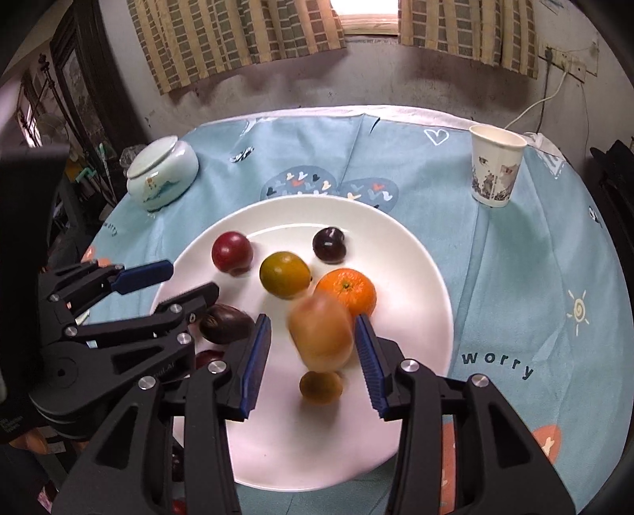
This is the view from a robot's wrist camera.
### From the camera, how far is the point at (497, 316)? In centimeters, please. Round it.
16 centimeters.

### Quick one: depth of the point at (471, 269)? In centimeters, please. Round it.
19 centimeters.

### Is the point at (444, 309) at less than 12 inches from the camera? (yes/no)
Yes.

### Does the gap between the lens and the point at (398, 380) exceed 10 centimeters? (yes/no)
No.

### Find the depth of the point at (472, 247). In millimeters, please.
202 millimeters.

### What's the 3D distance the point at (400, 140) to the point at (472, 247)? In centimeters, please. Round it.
21 centimeters.

